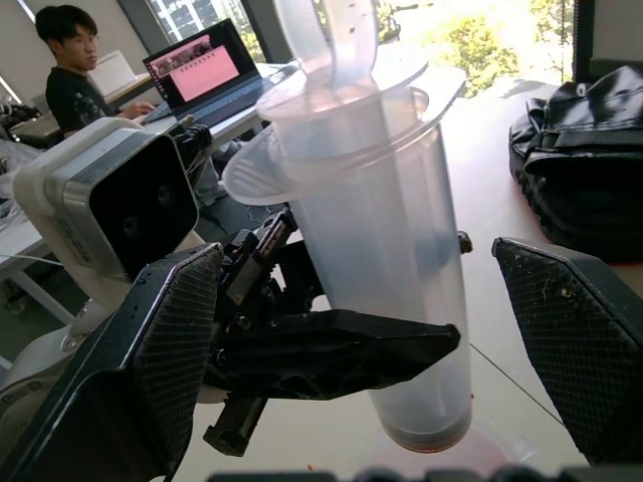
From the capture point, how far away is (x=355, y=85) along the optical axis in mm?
96

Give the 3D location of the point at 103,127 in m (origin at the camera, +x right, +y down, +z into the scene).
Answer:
(-0.070, -0.039, 0.135)

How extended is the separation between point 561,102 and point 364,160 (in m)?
0.408

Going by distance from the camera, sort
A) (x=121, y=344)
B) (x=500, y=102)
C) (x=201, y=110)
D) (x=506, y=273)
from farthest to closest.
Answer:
(x=201, y=110), (x=500, y=102), (x=506, y=273), (x=121, y=344)

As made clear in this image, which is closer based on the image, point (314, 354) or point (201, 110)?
point (314, 354)

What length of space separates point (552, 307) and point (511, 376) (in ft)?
0.840

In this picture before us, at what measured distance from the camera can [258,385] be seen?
13.1 cm

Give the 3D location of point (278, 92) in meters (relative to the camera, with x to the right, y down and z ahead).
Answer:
(-0.010, -0.044, 0.119)

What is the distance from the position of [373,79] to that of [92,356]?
0.082 m

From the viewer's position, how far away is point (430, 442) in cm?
16.3

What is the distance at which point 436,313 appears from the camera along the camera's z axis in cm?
13.7

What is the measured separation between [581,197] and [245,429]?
1.101 feet

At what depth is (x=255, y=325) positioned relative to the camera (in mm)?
155

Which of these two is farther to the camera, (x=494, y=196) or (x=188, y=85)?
(x=188, y=85)

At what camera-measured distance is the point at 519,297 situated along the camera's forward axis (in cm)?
9.3

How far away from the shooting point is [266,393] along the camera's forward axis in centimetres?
13.3

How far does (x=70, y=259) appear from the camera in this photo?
13.4cm

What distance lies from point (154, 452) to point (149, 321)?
0.072ft

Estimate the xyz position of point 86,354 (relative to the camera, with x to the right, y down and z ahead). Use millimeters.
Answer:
(-35, 17, 62)

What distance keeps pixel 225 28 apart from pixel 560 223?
1077mm

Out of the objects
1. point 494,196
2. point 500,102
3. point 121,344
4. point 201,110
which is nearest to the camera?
point 121,344

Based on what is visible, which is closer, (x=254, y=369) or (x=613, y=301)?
(x=613, y=301)

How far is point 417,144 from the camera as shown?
0.333 feet
